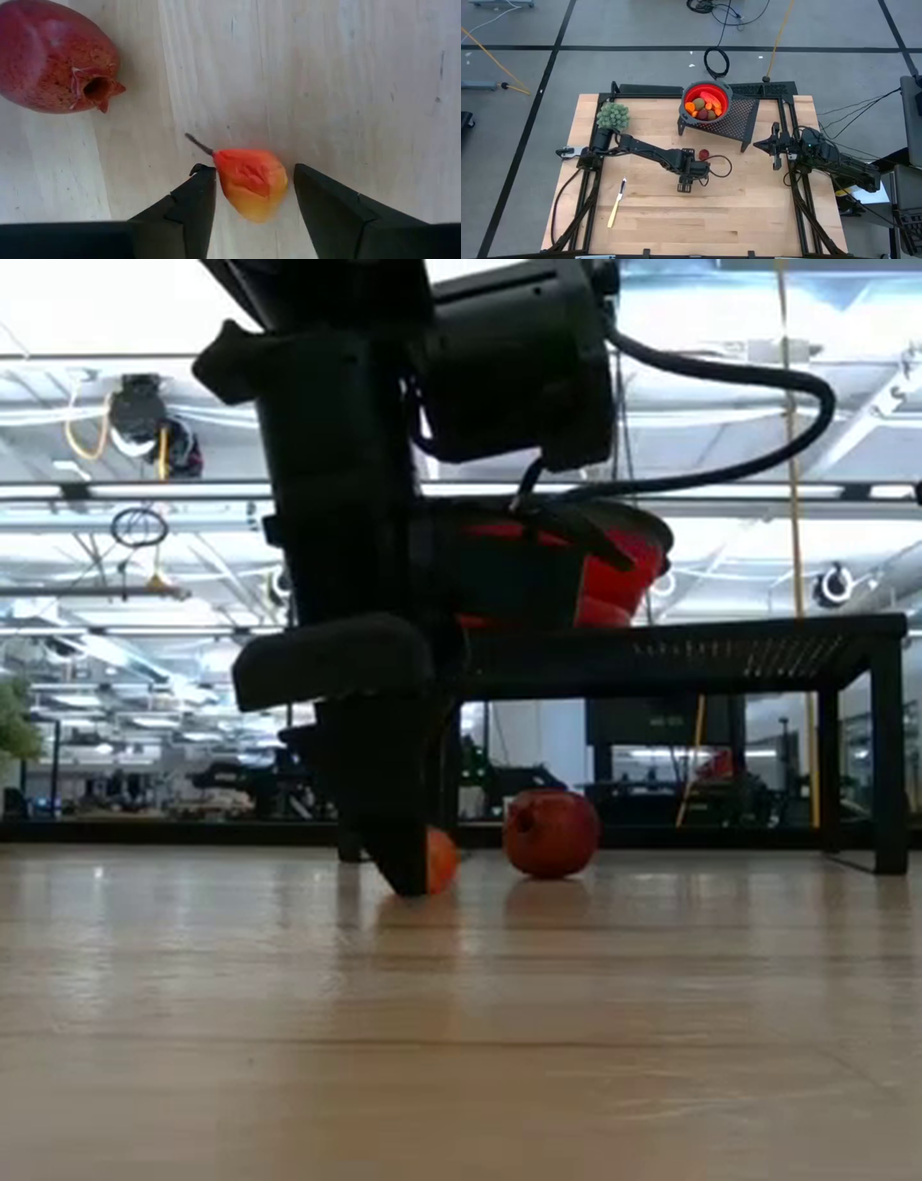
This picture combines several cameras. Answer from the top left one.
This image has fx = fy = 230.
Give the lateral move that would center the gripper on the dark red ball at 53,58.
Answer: Roughly 7.4 cm left for the dark red ball at 53,58.
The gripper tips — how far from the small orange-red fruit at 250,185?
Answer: The small orange-red fruit at 250,185 is 1.7 cm away.
